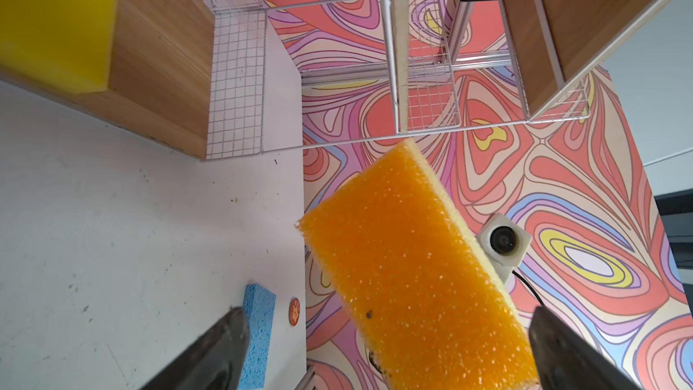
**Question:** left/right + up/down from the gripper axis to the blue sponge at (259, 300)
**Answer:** 7.5 inches left, 10.9 inches down

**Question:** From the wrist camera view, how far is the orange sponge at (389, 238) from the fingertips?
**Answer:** roughly 1.8 inches

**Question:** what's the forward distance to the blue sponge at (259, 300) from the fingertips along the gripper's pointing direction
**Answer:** roughly 9.4 inches

